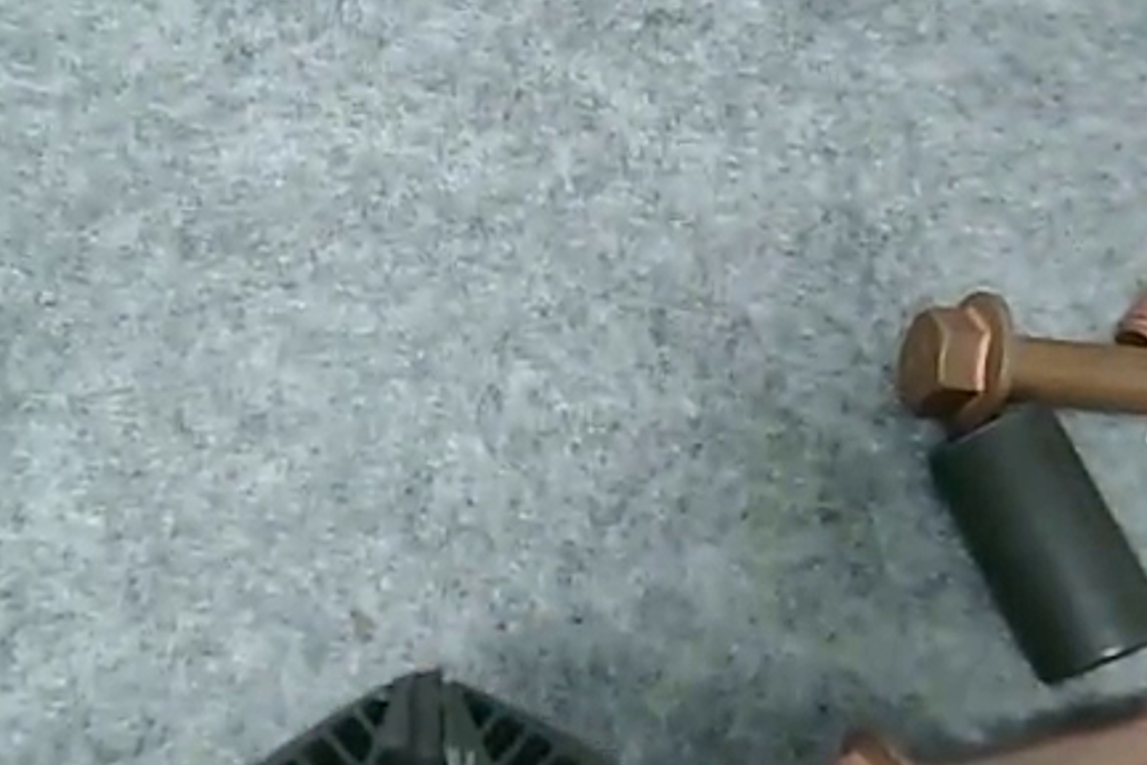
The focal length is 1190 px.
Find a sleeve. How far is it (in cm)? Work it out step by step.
Pixel: (1044, 543)
Endpoints: (988, 425), (1110, 661)
Apparent span = √((1110 - 988)² + (661 - 425)²) = 266 px
Actual span ≈ 3.4 cm
Distance = focal length × actual span / apparent span = 1190 × 3.4 / 266 = 15.2 cm
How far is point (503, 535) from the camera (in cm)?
17.1
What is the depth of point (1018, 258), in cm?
19.1
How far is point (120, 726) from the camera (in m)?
0.159
